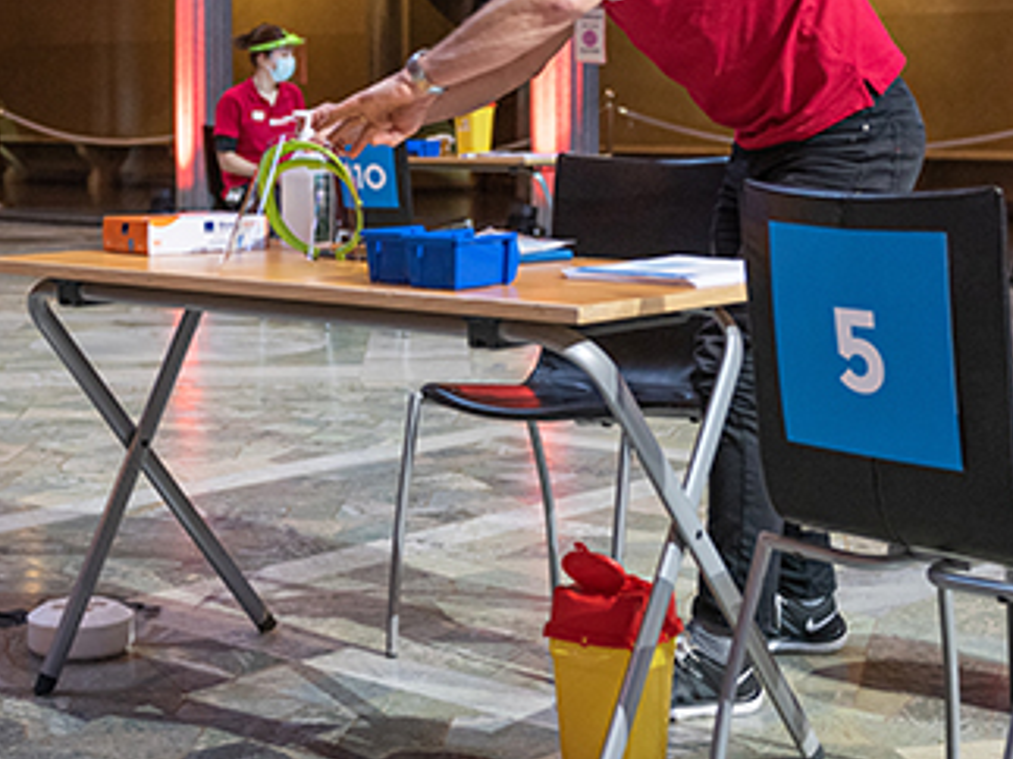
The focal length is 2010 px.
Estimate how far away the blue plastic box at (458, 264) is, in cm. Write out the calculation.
Opposite edges: (409, 260), (520, 260)
True size: about 14.4 cm
Size in the image = 520 - 409 = 111 px
Depth = focal length * true size / size in the image = 2010 * 14.4 / 111 = 260.8 cm
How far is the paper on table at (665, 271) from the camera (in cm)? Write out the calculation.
Opposite edges: (565, 268), (745, 279)
True size: about 24.0 cm
Size in the image = sqrt((745 - 565)^2 + (279 - 268)^2) = 180 px
Depth = focal length * true size / size in the image = 2010 * 24.0 / 180 = 268.0 cm
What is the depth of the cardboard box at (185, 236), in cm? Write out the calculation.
Opposite edges: (102, 235), (267, 230)
True size: about 26.1 cm
Size in the image = sqrt((267 - 102)^2 + (235 - 230)^2) = 165 px
Depth = focal length * true size / size in the image = 2010 * 26.1 / 165 = 317.9 cm
